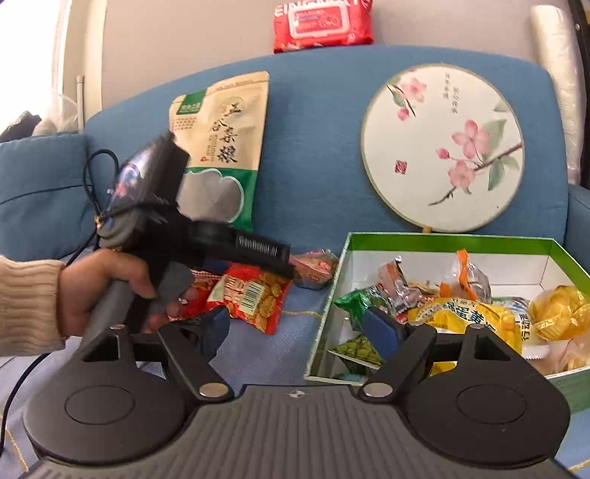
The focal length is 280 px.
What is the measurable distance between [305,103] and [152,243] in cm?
29.4

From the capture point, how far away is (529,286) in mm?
266

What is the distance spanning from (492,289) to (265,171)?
348 mm

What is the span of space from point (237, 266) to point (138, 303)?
0.144m

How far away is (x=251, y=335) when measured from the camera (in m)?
0.268

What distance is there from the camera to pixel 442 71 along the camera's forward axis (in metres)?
0.248

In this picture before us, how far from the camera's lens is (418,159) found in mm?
294

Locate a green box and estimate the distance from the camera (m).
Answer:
[439,241], 0.293 m

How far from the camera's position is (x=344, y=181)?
355 mm

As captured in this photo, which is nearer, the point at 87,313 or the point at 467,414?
the point at 467,414

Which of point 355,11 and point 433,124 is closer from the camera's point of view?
point 433,124

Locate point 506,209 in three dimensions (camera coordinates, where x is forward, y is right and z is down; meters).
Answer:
(0.271, 0.260, -0.038)

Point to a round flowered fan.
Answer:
(442, 147)

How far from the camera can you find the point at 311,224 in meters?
0.381

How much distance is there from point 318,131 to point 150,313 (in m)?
0.303

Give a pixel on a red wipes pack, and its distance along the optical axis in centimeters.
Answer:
(322, 24), 34.5 centimeters

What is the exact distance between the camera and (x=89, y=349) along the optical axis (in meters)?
0.062

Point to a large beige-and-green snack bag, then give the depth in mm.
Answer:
(221, 147), 358 mm

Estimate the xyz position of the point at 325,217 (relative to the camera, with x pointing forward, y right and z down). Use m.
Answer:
(0.372, 0.041, -0.029)

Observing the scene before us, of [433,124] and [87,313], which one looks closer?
[87,313]

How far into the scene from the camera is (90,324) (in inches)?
5.85
